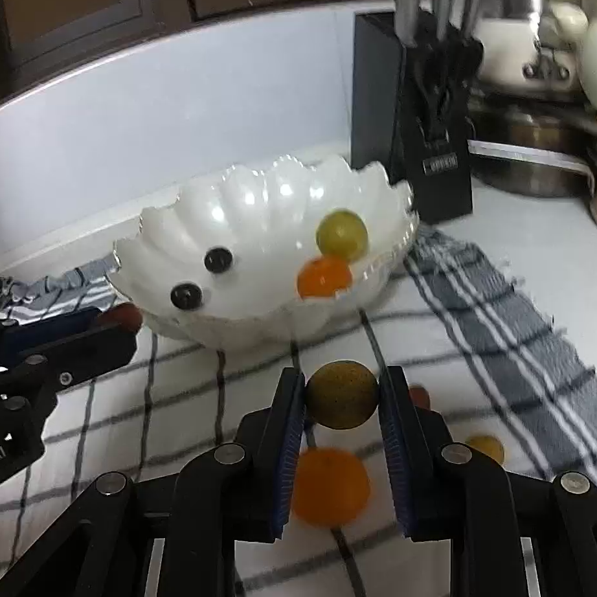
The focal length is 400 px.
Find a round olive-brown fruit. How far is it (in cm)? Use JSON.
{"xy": [344, 387], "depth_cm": 11.4}
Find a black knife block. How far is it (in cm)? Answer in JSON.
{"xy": [387, 127], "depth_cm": 37.8}
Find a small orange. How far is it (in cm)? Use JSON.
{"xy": [333, 487], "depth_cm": 17.5}
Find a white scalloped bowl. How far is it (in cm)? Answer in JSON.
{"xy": [265, 215], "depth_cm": 45.3}
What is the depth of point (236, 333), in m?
0.254
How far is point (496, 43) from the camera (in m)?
0.392
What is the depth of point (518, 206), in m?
0.445
